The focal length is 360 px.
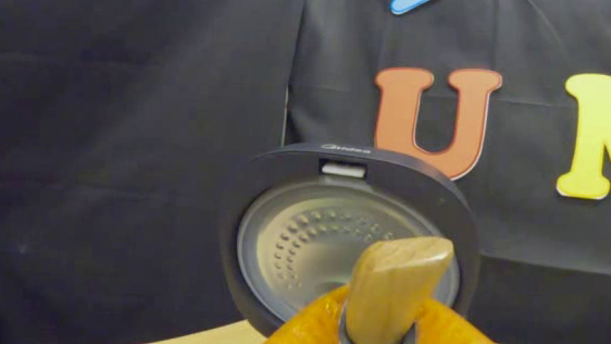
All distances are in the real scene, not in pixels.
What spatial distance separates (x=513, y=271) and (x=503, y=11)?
2.171 ft

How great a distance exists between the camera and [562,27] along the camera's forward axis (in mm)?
547

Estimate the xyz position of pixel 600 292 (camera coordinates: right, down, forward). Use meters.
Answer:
(0.564, 0.290, 0.469)

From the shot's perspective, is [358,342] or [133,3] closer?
[358,342]

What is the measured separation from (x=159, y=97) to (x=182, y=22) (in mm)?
222

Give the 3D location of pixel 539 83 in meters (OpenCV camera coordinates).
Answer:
(0.484, -0.210, 0.591)

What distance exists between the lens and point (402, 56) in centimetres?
78.8

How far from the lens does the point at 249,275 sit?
28.6 cm

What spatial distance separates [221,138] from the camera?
86.9 cm

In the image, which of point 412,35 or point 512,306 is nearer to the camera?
point 512,306

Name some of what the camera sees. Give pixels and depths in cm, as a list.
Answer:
- lid (328, 233): 24.0 cm
- wooden spoon (393, 293): 9.9 cm

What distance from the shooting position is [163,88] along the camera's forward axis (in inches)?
30.98

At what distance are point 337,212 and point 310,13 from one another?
2.856ft

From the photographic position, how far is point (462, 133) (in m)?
0.698

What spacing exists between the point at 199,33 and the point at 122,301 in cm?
81.3

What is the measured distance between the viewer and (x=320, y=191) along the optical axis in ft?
0.737

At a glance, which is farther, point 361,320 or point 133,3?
point 133,3

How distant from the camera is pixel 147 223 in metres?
0.812
